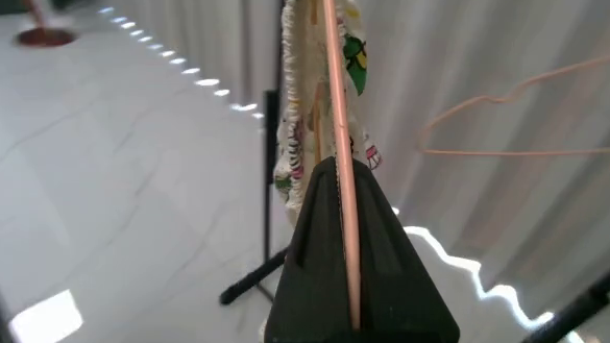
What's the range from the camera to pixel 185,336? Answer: 1.06 meters
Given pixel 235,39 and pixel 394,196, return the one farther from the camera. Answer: Pixel 235,39
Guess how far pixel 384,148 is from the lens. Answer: 1.36 meters
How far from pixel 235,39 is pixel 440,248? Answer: 1.48 meters
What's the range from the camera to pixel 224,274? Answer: 1.24 meters
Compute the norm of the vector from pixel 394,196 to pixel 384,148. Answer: 0.22 meters
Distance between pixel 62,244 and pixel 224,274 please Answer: 0.64 meters
